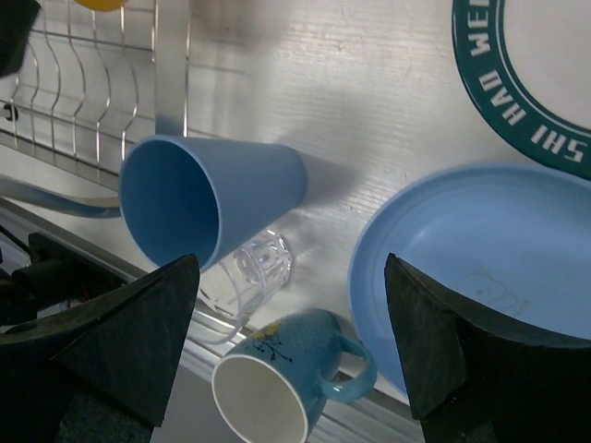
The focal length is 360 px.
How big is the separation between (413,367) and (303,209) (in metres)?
0.22

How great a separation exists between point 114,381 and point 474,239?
0.24 metres

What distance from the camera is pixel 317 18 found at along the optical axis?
27.5 cm

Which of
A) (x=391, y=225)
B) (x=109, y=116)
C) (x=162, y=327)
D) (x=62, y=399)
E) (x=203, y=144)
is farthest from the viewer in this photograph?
(x=109, y=116)

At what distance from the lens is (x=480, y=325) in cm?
7.8

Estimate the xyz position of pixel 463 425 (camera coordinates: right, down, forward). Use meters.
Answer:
(0.034, 0.044, 0.077)

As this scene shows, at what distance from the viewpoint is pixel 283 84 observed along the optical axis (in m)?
0.30

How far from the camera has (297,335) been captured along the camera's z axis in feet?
0.92

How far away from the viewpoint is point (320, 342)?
28.5 centimetres

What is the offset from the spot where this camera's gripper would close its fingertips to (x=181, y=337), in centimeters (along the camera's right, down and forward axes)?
(-3.8, 2.4, -2.0)

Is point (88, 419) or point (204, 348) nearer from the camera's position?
point (88, 419)

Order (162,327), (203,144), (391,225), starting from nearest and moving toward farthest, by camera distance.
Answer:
1. (162,327)
2. (203,144)
3. (391,225)

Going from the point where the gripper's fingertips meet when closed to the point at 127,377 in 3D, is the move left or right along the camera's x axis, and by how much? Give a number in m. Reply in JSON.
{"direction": "left", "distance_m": 0.039}

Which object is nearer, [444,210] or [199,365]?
[444,210]

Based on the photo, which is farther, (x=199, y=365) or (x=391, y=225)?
(x=199, y=365)

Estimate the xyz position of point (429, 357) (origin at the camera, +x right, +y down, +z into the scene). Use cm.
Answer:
(3.3, 3.6, 9.5)

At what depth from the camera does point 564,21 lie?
8.00 inches

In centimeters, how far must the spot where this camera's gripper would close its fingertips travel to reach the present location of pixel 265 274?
20.4

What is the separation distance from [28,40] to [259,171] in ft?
0.67

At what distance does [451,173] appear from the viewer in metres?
0.23

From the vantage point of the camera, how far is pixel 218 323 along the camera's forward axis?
408 mm

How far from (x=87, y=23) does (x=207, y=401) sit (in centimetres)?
45.8

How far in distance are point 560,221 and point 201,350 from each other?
383mm

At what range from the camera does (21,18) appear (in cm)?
24.9

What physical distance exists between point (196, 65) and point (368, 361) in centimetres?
29.7

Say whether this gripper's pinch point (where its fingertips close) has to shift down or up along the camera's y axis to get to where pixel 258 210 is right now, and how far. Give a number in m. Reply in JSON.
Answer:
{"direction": "up", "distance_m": 0.024}

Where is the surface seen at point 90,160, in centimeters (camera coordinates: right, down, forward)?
(-26.6, -7.5, 44.9)
